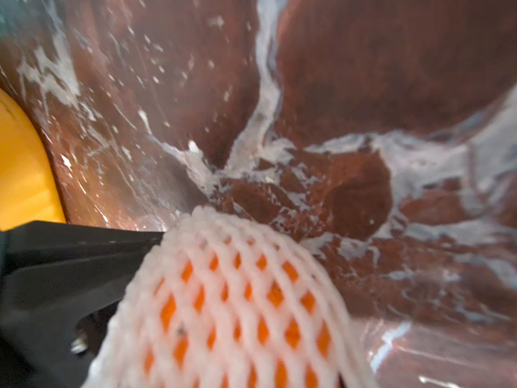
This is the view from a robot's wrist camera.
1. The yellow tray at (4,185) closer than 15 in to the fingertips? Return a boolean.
True
